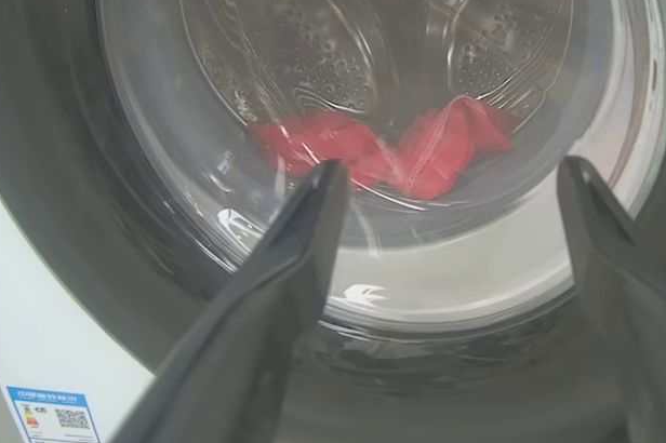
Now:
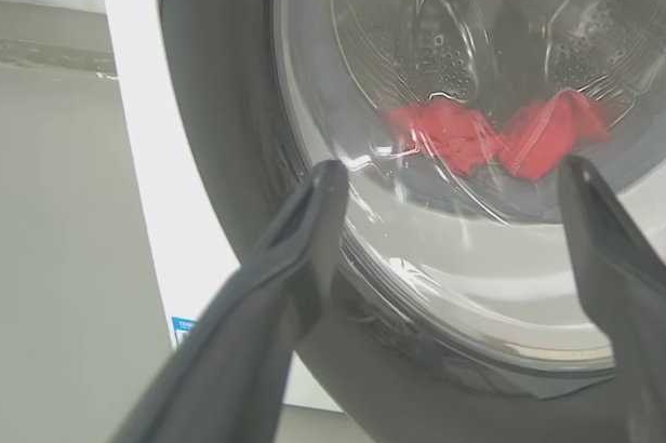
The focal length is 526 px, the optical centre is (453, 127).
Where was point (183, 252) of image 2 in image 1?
[9, 311]
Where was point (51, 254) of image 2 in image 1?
out of view
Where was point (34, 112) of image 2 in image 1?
out of view
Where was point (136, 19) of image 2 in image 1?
out of view
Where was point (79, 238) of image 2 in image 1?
out of view
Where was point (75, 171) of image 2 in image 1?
out of view
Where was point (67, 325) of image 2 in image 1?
out of view
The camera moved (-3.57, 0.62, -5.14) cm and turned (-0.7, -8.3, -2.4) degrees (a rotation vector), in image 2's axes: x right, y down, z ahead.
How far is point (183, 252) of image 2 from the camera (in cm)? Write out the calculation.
Same point in image 1: (9, 311)
Lens distortion: too large to triangulate
Estimated depth ≈ 50.0 cm
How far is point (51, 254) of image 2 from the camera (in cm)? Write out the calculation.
Same point in image 1: out of view, so can't triangulate
Estimated depth ≈ 79.1 cm
